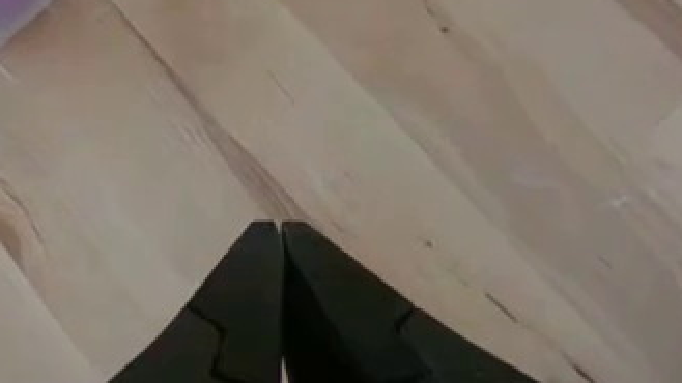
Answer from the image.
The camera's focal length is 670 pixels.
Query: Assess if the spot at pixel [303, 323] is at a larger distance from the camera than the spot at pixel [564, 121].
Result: No
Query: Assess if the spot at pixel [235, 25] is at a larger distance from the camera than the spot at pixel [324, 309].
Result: Yes
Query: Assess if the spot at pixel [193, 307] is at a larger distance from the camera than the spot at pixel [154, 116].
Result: No
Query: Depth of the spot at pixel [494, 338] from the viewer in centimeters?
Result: 23.5 cm
